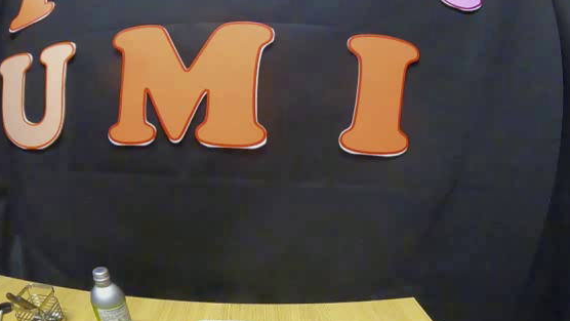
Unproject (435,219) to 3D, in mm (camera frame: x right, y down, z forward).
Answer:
(354, 151, 723)

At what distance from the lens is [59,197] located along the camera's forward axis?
0.728m

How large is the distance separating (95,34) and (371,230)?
2.785ft

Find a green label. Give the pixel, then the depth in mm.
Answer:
(113, 314), 444 mm

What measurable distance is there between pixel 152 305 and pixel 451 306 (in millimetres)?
746

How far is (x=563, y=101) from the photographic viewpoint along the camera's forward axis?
63.1 centimetres

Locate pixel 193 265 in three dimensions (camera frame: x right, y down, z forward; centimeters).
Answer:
(-21.9, 27.6, 73.4)

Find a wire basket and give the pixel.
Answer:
[40, 312]

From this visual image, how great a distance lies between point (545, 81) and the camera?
0.641m

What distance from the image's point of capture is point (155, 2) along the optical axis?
2.164 feet

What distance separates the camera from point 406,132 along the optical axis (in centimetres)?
70.4

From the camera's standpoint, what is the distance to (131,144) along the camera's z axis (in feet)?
2.306

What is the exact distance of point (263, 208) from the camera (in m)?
0.721

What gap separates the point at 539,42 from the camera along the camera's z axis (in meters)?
0.632

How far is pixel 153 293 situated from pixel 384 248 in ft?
1.945

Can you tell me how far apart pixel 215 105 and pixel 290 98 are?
0.510 ft
